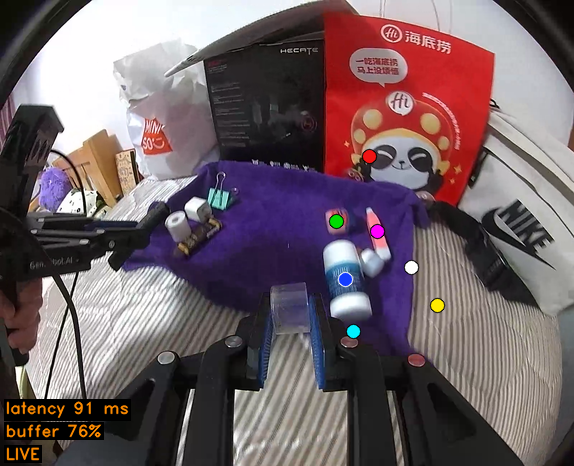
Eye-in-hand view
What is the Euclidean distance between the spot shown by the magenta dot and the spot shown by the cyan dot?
13.8 cm
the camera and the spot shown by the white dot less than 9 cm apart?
no
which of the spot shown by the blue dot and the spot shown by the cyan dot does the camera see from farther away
the spot shown by the blue dot
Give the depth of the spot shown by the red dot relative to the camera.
28.4 cm
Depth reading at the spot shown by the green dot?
26.1 cm
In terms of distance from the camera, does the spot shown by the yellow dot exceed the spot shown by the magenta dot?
no
